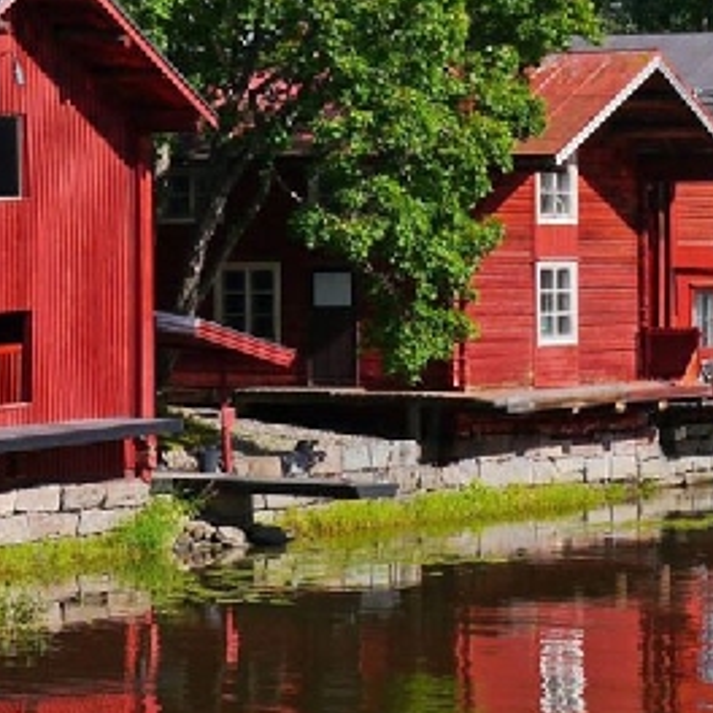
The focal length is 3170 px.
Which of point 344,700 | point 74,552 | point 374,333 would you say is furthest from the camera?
point 374,333

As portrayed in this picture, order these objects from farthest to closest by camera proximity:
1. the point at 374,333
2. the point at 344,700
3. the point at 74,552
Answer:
1. the point at 374,333
2. the point at 74,552
3. the point at 344,700

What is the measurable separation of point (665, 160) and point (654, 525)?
943cm

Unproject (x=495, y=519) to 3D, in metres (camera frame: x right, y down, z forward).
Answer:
(2.14, 2.51, 48.99)

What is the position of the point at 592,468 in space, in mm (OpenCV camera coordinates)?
(4009, 1897, 54073)

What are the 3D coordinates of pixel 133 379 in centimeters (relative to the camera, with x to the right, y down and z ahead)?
(-303, 31, 4310)

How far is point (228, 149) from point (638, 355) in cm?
1056

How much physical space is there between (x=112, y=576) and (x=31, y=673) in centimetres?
789

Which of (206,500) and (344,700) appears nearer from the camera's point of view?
(344,700)

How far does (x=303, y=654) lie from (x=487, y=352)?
19.0 meters

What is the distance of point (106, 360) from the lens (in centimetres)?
4264

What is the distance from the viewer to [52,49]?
41477mm

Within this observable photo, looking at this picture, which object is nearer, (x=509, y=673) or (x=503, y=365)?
(x=509, y=673)

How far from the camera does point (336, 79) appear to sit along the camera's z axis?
154 feet

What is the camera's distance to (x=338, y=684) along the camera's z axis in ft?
104

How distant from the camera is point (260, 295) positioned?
173ft

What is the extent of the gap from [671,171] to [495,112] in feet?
27.6

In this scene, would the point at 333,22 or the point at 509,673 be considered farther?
the point at 333,22

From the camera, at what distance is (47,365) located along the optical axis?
41.5 meters

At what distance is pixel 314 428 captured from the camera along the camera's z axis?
51.8 metres

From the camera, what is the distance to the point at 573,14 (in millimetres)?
49767

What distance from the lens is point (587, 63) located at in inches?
2117

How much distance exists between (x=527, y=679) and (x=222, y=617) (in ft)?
16.4
